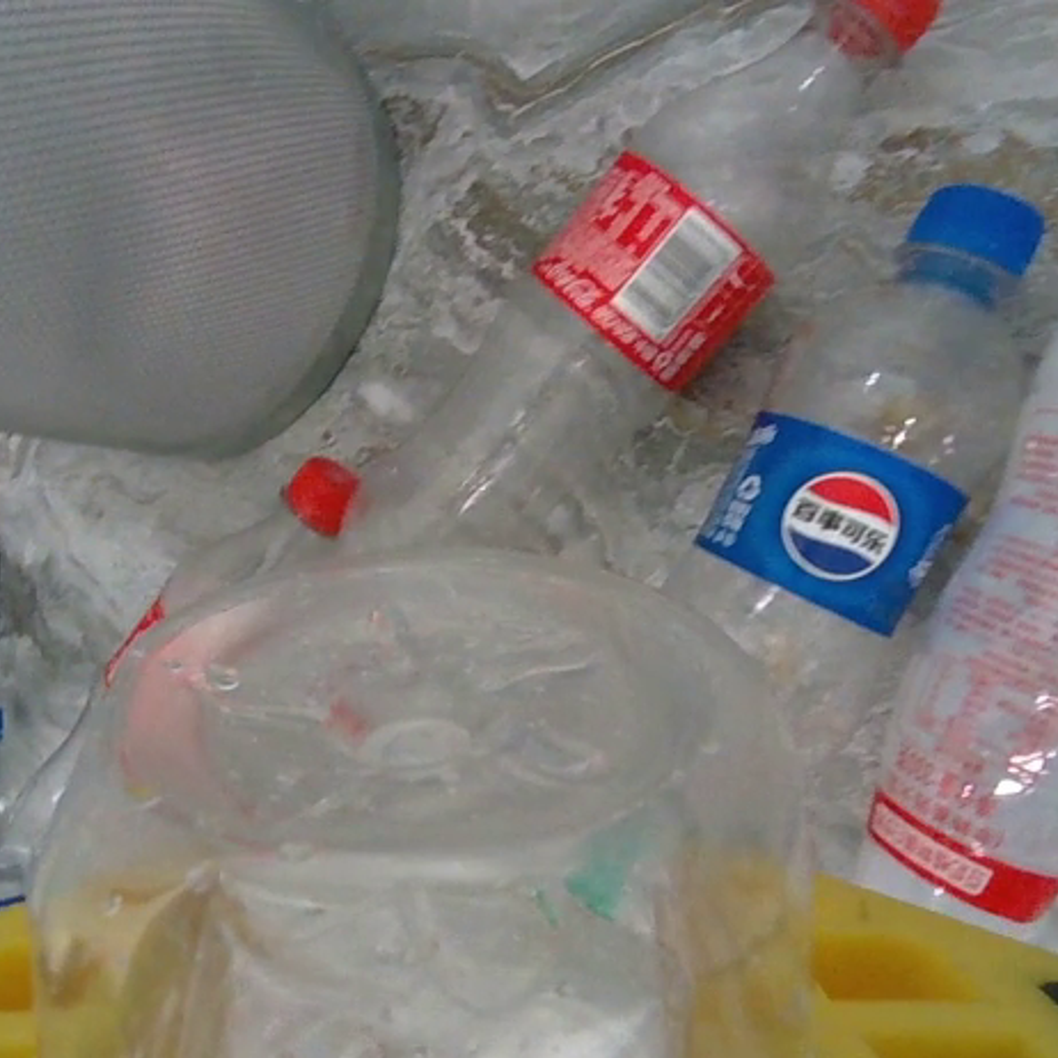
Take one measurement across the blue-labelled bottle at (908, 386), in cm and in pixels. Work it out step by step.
Physical size: about 13.2 cm
Opposite edges: (758, 657), (1014, 197)
Size in the image = sqrt((1014 - 758)^2 + (657 - 197)^2) = 526 px
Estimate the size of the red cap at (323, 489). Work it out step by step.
Physical size: about 2.5 cm
Opposite edges: (307, 522), (337, 462)
Size in the image = sqrt((337 - 307)^2 + (522 - 462)^2) = 67 px
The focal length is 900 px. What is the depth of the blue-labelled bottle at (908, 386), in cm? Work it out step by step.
Distance from the camera = focal length * physical size / size in the image = 900 * 13.2 / 526 = 22.6 cm
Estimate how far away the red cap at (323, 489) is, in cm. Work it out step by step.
Distance from the camera = focal length * physical size / size in the image = 900 * 2.5 / 67 = 33.6 cm
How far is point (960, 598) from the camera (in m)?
0.212
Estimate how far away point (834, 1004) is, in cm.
6.1
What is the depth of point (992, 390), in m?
0.224
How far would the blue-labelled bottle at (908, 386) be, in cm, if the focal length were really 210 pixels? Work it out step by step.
Distance from the camera = focal length * physical size / size in the image = 210 * 13.2 / 526 = 5.3 cm
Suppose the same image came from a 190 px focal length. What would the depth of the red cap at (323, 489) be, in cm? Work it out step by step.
Distance from the camera = focal length * physical size / size in the image = 190 * 2.5 / 67 = 7.1 cm
